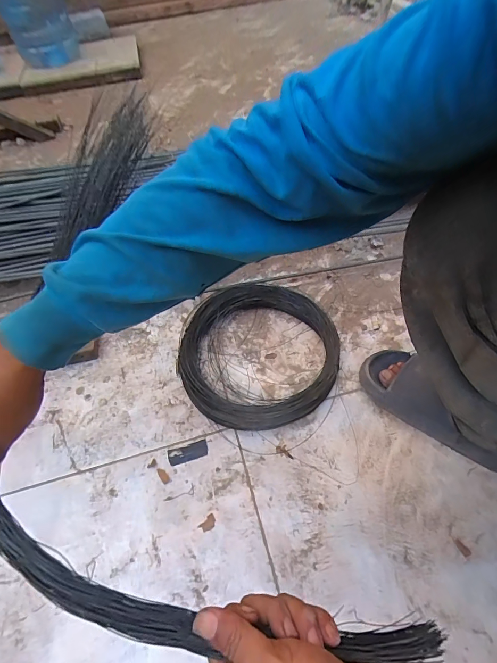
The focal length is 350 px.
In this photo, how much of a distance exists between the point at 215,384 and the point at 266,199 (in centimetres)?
42.8

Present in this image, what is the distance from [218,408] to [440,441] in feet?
1.202

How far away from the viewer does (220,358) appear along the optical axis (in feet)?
2.244

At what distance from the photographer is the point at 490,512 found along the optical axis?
510 millimetres

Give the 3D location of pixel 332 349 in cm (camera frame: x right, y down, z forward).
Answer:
(15.7, 3.4, 65.1)

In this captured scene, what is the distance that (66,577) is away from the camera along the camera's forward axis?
246 millimetres

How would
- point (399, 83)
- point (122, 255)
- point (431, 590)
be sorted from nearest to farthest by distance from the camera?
point (399, 83), point (122, 255), point (431, 590)

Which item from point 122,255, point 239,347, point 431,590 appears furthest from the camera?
point 239,347

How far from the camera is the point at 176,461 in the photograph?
58.0cm

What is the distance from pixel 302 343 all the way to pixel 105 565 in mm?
485

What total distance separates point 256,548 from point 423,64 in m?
0.560

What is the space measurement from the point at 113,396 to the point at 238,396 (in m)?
0.241

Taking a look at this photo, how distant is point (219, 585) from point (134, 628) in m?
0.283

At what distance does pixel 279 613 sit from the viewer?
0.845ft

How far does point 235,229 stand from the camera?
27.3 centimetres

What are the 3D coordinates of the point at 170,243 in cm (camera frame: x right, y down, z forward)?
(-5.9, -6.6, 26.2)

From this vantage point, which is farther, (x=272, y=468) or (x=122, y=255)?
(x=272, y=468)

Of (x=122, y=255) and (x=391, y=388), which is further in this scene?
(x=391, y=388)

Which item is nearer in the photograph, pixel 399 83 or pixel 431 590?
pixel 399 83

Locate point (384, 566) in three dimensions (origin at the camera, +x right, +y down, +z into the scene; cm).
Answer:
(18.8, 32.4, 48.1)

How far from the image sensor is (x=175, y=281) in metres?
0.286

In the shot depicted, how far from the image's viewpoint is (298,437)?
0.585 meters

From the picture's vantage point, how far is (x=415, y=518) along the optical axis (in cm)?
51.1
